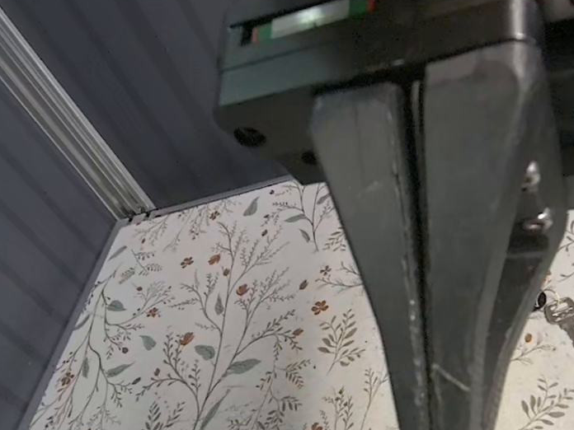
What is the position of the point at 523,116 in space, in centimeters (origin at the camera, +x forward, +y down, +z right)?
(9.7, -1.6, 4.2)

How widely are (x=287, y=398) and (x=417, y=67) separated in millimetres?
408

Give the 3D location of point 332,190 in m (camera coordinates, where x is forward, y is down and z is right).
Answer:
(0.115, -0.004, 0.010)

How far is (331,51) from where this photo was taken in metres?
0.121

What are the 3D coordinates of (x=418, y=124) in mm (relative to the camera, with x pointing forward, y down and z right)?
(108, -16, 26)

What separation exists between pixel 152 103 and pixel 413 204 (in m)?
0.710

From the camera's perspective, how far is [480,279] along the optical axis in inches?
3.86

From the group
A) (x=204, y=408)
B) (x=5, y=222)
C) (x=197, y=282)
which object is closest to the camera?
(x=204, y=408)

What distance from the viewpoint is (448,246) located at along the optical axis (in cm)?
10.1

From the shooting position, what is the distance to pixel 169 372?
0.567 m

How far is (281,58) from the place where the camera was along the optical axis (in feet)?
0.420

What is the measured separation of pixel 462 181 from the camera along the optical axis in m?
0.100

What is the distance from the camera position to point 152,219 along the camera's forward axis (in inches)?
31.36

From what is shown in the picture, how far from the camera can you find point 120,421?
550mm

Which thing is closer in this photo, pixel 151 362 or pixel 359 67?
pixel 359 67

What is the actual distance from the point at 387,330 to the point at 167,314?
0.555 m

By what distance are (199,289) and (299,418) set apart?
22.7 cm

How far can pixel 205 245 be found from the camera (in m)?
0.695

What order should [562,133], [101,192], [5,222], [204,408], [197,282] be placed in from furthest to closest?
[101,192] → [5,222] → [197,282] → [204,408] → [562,133]

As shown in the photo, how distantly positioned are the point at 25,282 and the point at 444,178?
69.4 centimetres

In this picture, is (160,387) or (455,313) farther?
(160,387)

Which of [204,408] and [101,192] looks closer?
[204,408]
